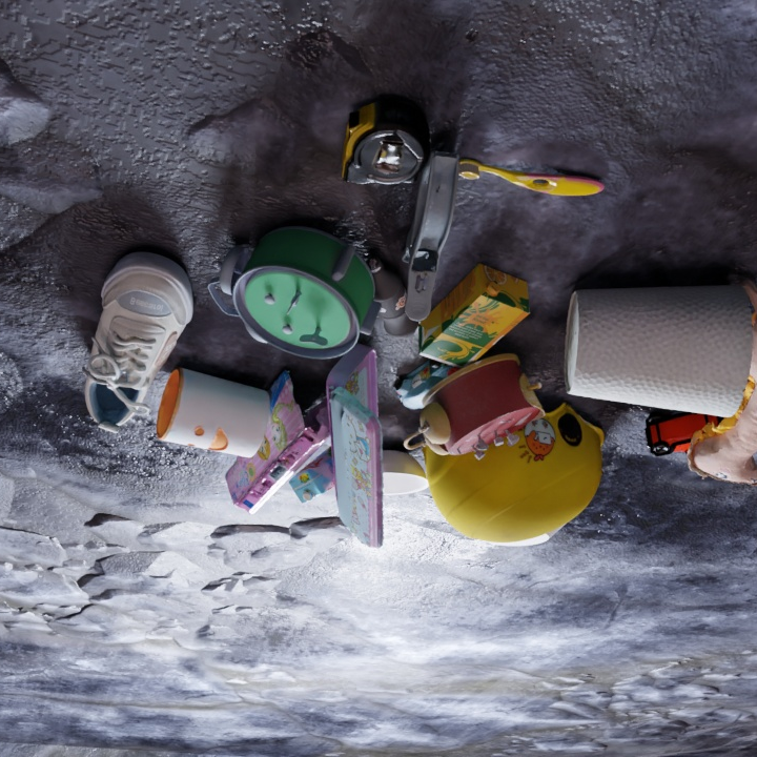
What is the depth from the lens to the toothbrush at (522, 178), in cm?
83.5
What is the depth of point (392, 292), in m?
0.933
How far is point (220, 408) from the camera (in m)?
1.042
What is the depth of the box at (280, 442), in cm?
115.4
